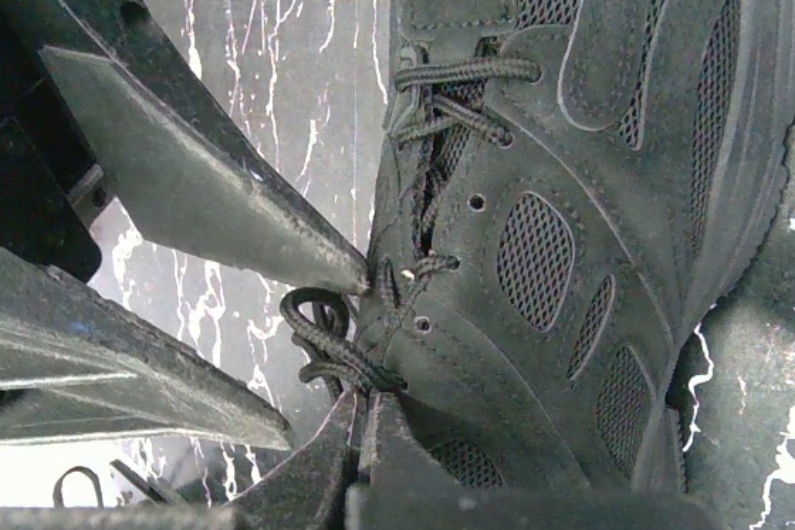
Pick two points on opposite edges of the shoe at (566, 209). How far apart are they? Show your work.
Physical span ≈ 10.3 cm
Endpoints: (384, 150), (744, 268)
Span in pixels = √((744 - 384)² + (268 - 150)²) = 379 px
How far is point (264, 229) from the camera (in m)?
0.15
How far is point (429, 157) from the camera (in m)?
0.15
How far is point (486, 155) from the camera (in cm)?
13.8
